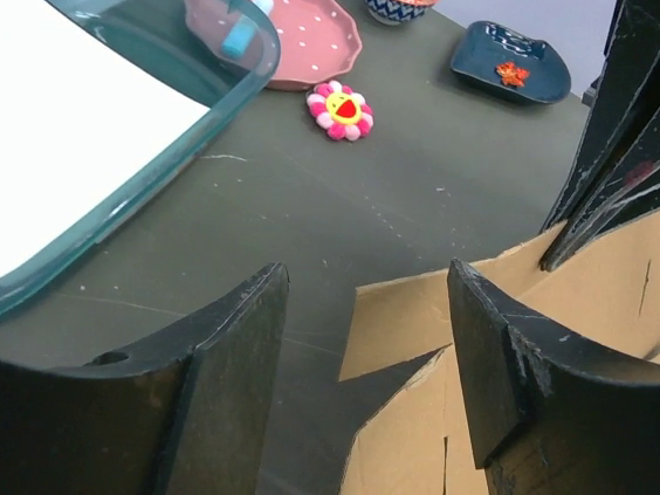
- quick one: does the tray near (318, 35) move right or left to get to the cardboard near (646, 289)?
A) left
B) right
- B)
- If the cardboard near (646, 289) stays put, does the tray near (318, 35) need a nudge closer to the camera or farther from the camera to meet it?
A) closer
B) farther
- A)
- right or left: where does the cardboard near (646, 289) have to go to get to the flower toy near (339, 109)?
A) left
B) right
- A)
- Would you say the flower toy is wider than 5 centimeters?
A) No
B) Yes
- B)
- Is the cardboard near (646, 289) located up or down from the flower toy, as seen in the picture?
A) up
B) down
- B)
- Judging by the image, which way, down or up, should the cardboard near (646, 289) go to reach the tray near (318, 35)?
A) down
B) up
- B)
